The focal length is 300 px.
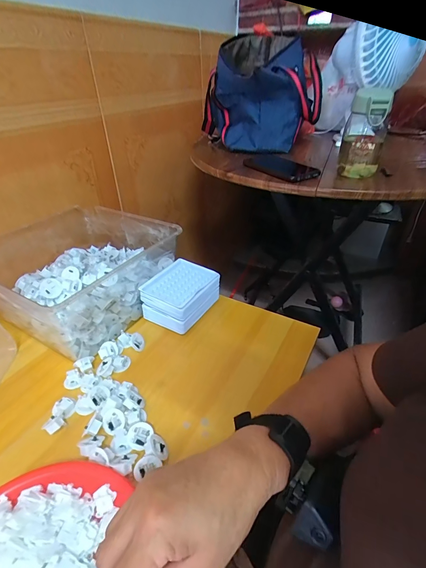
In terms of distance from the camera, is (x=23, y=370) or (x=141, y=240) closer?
(x=23, y=370)

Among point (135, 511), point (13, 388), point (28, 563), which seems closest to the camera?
point (135, 511)

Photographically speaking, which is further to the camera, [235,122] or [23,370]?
[235,122]

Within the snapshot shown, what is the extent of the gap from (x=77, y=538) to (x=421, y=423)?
33.9 centimetres

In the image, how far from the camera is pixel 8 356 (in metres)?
0.520

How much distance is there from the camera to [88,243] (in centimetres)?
74.6

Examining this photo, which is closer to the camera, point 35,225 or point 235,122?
point 35,225

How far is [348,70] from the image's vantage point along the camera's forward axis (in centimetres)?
69.5

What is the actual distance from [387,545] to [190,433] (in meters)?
0.277

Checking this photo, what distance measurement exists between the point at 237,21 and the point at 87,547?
117.1 cm

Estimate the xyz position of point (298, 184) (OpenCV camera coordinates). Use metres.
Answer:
(0.157, -0.183, 0.556)

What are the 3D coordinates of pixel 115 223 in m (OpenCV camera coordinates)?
(-0.227, -0.140, 0.700)

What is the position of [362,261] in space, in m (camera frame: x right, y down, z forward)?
(0.819, -0.121, 1.657)

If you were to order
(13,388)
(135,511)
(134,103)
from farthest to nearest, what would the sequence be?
(134,103) → (13,388) → (135,511)

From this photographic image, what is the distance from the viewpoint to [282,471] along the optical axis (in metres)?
0.242

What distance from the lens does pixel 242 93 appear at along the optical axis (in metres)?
0.628

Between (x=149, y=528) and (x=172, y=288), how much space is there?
1.316ft

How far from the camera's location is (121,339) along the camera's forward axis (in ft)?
1.759

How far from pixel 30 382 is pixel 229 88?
2.188ft

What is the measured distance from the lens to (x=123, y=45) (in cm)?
66.1

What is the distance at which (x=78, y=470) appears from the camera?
1.165ft

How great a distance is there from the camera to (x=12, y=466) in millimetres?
376

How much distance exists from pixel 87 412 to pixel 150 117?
2.532 feet
